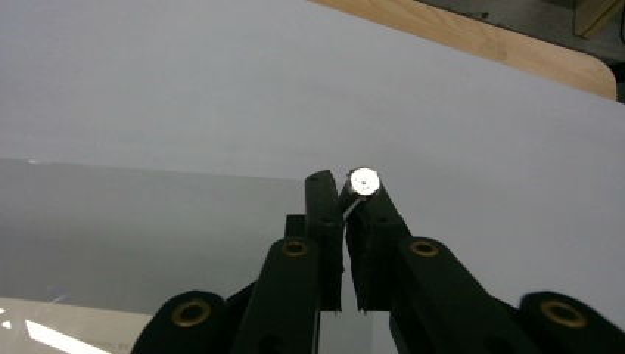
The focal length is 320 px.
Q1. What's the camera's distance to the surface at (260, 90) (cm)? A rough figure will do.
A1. It's about 22 cm away.

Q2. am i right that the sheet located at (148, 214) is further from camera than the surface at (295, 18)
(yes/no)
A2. No

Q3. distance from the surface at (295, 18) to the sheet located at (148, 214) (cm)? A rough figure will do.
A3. The distance is about 18 cm.

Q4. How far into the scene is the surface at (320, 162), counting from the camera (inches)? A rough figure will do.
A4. 8 in.

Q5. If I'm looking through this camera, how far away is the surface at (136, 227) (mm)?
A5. That's 175 mm.

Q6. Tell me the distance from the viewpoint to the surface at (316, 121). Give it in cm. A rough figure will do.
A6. Its depth is about 21 cm.

